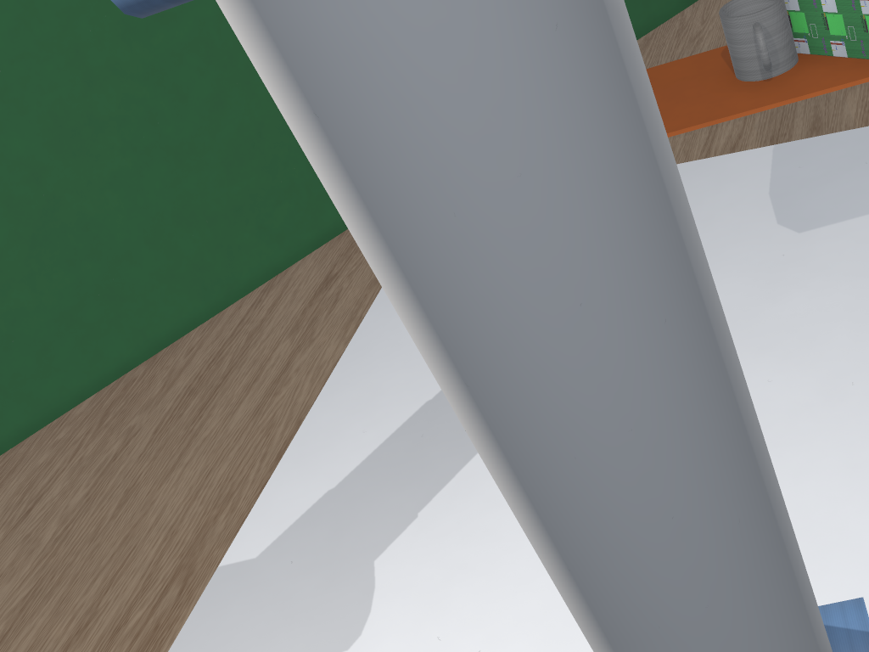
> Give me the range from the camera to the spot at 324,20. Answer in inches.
6.4
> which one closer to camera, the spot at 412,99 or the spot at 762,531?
spot at 412,99
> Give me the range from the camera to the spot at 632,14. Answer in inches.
157.3
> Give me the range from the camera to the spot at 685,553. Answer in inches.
9.7
